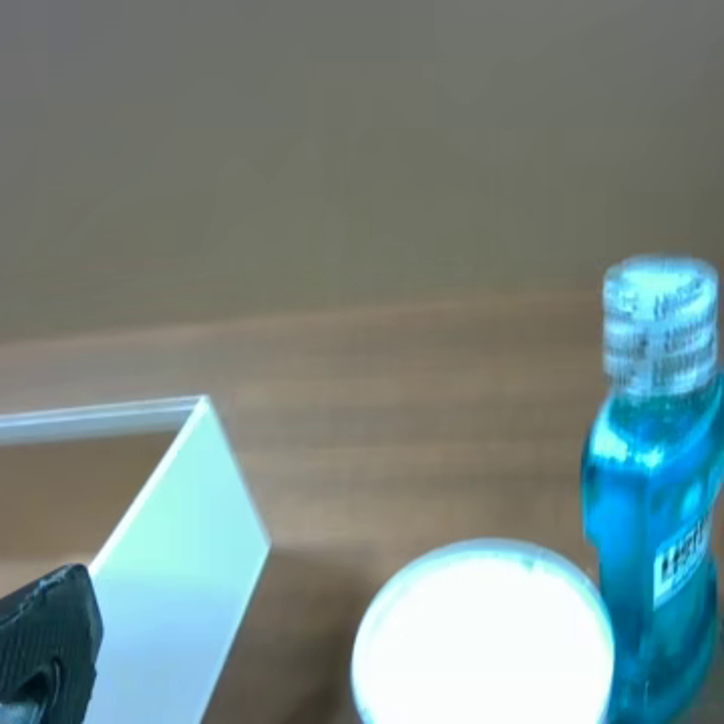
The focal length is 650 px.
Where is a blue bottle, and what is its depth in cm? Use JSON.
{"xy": [660, 431], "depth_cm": 18.7}
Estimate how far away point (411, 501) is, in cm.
38.6
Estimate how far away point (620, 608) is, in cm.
21.7
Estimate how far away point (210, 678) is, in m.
0.29
